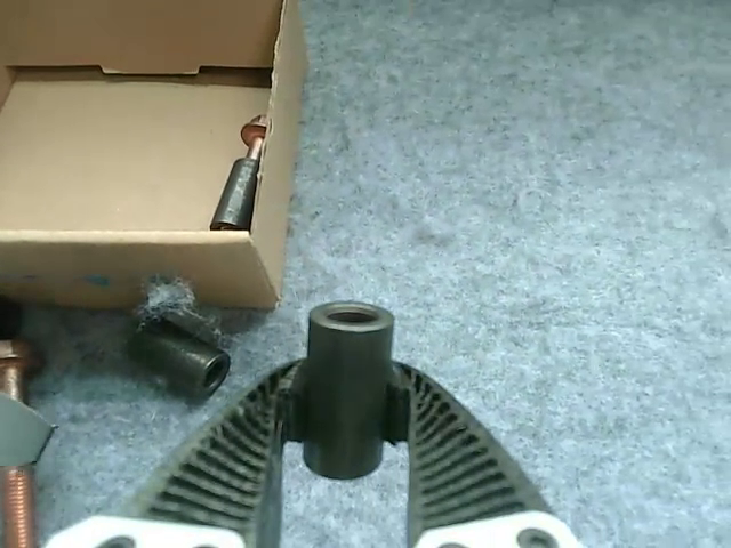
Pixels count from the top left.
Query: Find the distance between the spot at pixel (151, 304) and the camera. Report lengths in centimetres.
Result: Looks like 19.1 cm.
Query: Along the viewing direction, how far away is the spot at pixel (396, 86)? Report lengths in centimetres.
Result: Roughly 27.0 cm from the viewpoint.
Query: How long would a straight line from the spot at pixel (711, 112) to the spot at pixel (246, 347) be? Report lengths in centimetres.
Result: It comes to 25.5 cm.
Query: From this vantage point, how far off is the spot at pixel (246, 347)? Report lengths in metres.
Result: 0.202 m.
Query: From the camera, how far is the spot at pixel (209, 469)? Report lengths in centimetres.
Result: I'd estimate 8.5 cm.
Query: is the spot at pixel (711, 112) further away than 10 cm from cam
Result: Yes
